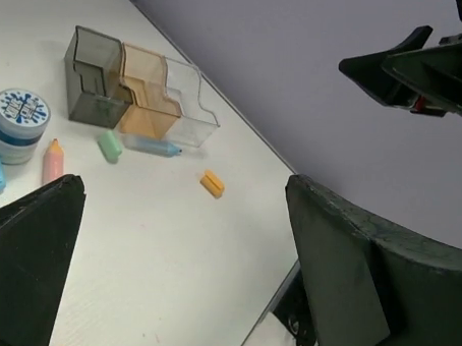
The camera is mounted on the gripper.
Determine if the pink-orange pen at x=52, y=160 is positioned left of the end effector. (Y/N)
Y
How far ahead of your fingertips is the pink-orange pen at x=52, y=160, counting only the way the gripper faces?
approx. 21.4 centimetres
